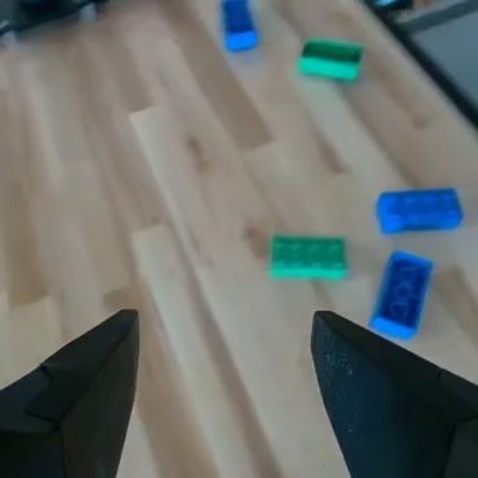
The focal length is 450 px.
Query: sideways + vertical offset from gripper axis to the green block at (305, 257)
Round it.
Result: Move the gripper 9 centimeters right and 8 centimeters down.
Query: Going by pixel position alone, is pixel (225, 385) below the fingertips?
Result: Yes.
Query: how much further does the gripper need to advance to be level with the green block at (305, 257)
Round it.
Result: Something like 27 centimeters.
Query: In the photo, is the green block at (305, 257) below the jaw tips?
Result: No.
